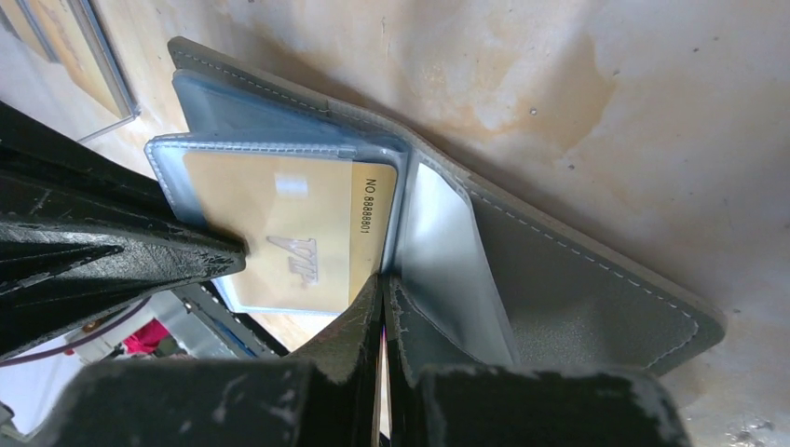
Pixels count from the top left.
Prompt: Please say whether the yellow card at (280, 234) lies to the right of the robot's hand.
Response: no

